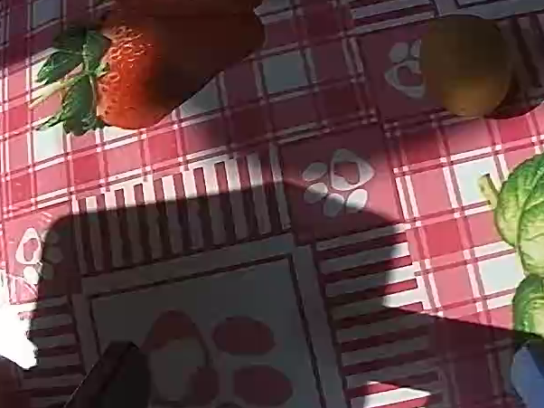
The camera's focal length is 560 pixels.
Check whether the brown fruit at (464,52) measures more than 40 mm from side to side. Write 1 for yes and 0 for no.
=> 0
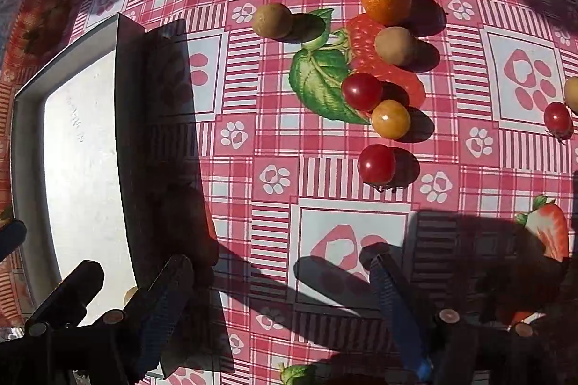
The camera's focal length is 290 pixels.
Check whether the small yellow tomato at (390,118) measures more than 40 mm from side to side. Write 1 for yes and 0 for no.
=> 0
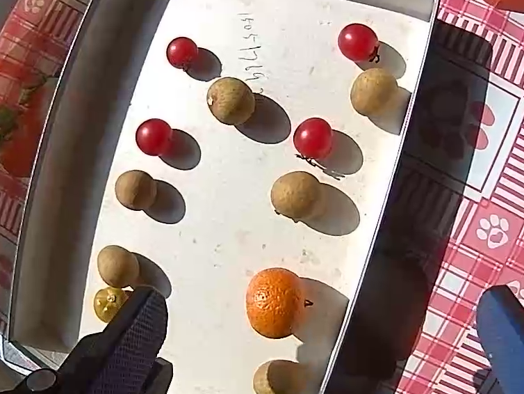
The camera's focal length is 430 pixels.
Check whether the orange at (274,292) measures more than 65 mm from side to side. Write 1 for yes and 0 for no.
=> 0
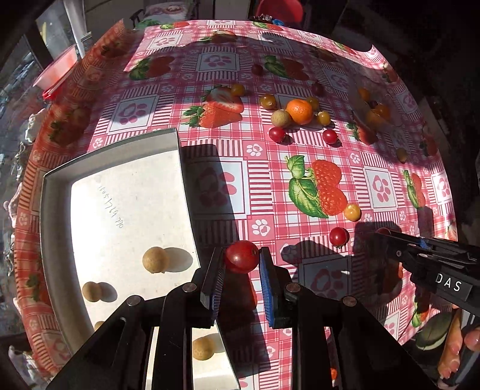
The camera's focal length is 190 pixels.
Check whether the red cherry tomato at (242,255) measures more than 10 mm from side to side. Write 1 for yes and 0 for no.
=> 1
